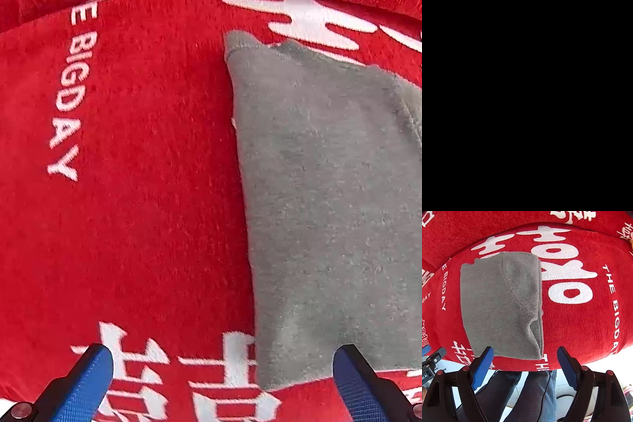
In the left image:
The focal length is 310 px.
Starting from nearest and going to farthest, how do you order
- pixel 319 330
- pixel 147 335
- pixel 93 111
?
pixel 319 330 → pixel 147 335 → pixel 93 111

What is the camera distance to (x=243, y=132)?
220 millimetres

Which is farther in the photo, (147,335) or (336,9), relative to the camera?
(336,9)

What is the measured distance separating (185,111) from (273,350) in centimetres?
21.0

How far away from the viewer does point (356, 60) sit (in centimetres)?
28.1

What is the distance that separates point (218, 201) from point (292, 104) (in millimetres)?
97

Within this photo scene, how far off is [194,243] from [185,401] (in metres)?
0.146

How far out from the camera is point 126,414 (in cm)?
24.8

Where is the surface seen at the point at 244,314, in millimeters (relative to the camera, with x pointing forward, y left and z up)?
(233, -27, -82)

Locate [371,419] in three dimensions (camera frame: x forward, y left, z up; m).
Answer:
(0.067, -0.049, -0.061)

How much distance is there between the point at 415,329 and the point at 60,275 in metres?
0.302

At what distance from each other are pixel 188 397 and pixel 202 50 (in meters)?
0.333

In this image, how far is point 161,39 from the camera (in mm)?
290

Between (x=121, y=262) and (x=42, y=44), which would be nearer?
(x=121, y=262)

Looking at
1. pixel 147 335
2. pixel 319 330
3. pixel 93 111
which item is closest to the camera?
pixel 319 330

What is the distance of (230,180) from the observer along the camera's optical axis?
0.249m

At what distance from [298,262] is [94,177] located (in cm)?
18.2

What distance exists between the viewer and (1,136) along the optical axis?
282 millimetres

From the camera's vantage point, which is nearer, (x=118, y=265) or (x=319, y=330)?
(x=319, y=330)

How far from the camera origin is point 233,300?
0.235 meters

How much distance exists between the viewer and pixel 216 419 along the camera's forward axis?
0.245m

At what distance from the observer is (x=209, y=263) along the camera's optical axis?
0.784ft

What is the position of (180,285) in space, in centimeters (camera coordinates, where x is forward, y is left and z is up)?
(23.8, 2.4, -5.9)
